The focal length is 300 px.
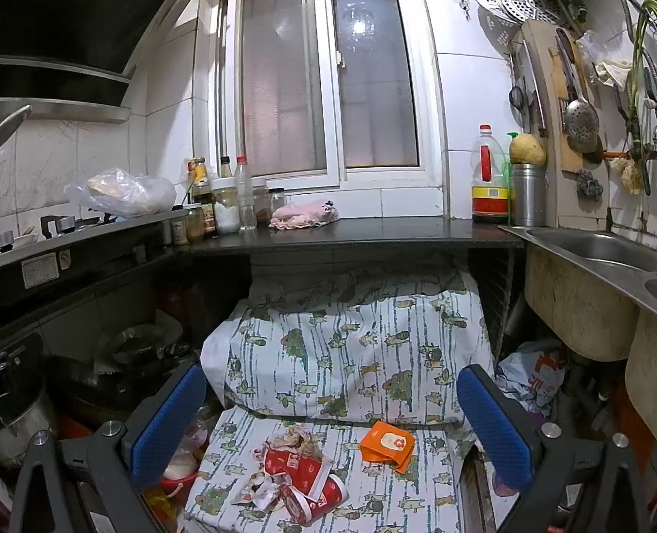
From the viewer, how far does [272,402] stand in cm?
67.2

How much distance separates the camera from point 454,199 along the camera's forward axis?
824 mm

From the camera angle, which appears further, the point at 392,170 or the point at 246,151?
the point at 246,151

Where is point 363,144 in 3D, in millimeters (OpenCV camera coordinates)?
(127, -450, 1027)

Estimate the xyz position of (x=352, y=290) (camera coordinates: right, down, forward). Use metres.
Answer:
(0.065, 0.065, 0.799)

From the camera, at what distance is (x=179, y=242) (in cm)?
75.1

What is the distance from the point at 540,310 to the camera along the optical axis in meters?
0.476

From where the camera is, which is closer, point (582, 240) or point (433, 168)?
point (582, 240)

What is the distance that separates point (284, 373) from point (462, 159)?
777mm

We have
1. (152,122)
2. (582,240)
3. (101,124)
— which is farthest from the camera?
(152,122)

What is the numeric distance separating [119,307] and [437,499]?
1.107m

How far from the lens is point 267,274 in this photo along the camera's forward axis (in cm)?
100.7

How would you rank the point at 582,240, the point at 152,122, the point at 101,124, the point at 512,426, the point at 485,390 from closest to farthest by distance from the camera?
the point at 512,426 → the point at 485,390 → the point at 582,240 → the point at 101,124 → the point at 152,122

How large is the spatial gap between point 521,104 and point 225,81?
41.79 inches

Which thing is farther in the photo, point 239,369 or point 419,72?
point 419,72

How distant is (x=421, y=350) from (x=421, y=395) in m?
0.113

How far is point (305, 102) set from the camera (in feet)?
3.233

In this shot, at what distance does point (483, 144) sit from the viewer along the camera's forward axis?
690 mm

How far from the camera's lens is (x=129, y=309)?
35.49 inches

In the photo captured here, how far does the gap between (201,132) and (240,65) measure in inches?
12.92

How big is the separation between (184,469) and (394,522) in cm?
54.9

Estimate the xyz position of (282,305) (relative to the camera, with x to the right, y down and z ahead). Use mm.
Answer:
(-126, 106, 808)

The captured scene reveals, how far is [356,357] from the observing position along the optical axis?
0.612 m
